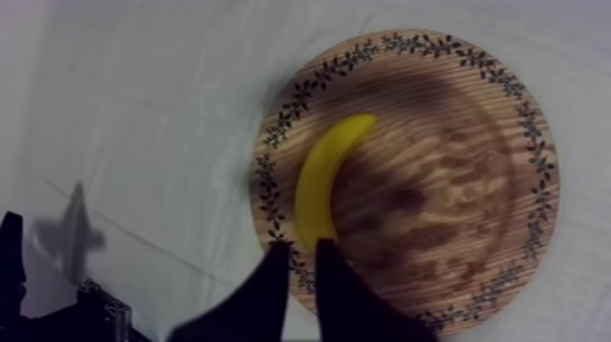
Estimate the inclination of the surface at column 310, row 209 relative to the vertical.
75°
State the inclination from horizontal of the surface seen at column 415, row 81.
6°
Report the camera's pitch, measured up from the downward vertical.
16°
